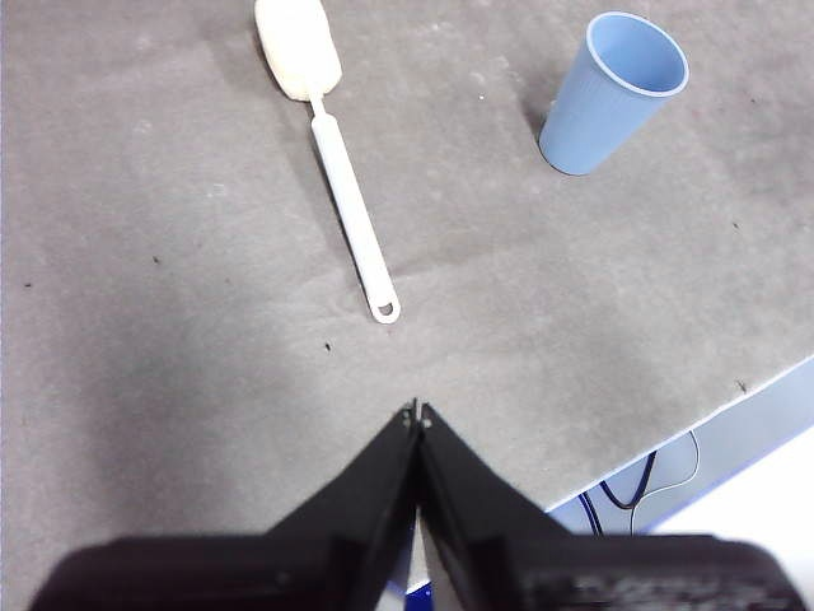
Coming at the cup at x=628, y=69 from the side opposite the gripper: is that from the left or right in the image?
Right.
If the cup at x=628, y=69 were pushed a little toward the left edge of the frame, would it get farther from the centre?
No.
